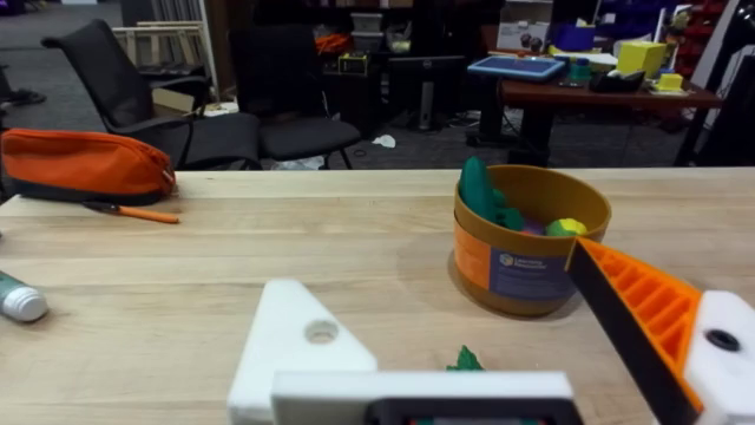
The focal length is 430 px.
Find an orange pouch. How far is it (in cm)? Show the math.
Position in the image: (81, 164)
Endpoints: (85, 204), (89, 133)
Span in the image = √((89 - 85)² + (204 - 133)²) = 71 px
True span ≈ 9.8 cm
Distance = focal length · true span / span in the image = 430 · 9.8 / 71 = 59.4 cm
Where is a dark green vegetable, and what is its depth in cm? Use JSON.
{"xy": [468, 357], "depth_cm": 31.8}
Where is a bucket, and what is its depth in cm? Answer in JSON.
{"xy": [527, 241], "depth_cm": 34.7}
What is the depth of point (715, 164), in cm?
245.9
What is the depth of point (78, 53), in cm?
140.6
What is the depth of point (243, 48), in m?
2.023
